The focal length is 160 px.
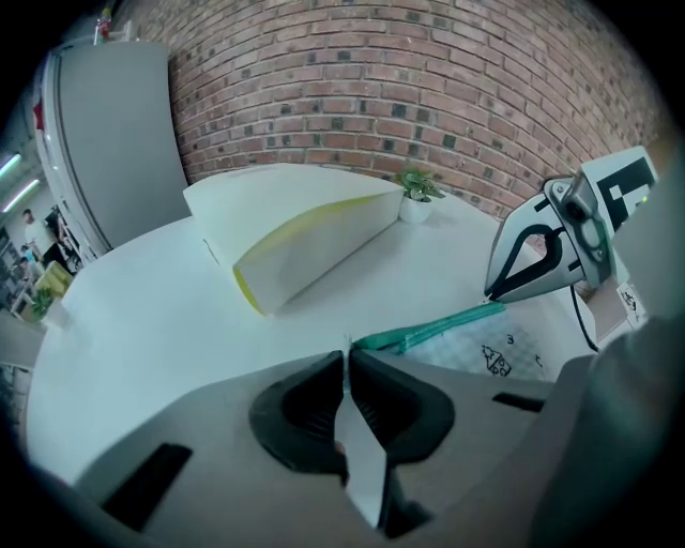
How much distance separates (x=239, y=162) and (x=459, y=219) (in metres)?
0.856

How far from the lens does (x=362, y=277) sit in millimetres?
168

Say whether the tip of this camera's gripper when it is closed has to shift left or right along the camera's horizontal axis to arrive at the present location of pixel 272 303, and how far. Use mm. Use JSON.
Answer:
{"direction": "left", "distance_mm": 65}

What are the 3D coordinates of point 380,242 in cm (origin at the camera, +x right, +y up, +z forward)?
(5.0, 4.1, 21.5)

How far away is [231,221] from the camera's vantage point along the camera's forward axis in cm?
11.2

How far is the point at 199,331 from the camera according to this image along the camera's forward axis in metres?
0.111

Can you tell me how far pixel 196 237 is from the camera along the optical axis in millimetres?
215

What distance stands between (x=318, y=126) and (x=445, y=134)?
427 mm

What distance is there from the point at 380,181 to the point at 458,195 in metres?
0.492

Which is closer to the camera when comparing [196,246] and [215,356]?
[215,356]

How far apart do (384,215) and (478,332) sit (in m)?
0.176

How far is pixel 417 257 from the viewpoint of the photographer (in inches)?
7.76

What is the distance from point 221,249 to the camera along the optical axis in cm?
9.1

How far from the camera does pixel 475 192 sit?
1.552 ft

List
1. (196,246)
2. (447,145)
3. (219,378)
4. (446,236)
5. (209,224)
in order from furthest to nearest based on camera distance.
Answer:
(447,145) → (446,236) → (196,246) → (209,224) → (219,378)

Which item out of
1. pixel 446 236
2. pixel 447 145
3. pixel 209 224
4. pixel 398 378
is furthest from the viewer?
pixel 447 145

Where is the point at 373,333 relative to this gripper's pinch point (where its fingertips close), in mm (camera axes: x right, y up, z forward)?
(15, 4, 14)

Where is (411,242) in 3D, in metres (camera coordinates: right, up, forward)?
(0.097, 0.043, 0.221)

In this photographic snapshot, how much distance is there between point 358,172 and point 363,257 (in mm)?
492

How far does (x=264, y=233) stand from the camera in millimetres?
94

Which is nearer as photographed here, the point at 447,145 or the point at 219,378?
the point at 219,378

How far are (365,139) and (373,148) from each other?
39 millimetres

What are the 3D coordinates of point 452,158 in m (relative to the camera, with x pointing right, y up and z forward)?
(0.369, 0.388, 0.424)

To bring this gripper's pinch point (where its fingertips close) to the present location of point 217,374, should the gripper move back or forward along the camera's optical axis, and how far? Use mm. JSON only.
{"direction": "back", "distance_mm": 20}

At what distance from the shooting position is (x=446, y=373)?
0.060 m

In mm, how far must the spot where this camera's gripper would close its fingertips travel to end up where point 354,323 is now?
23
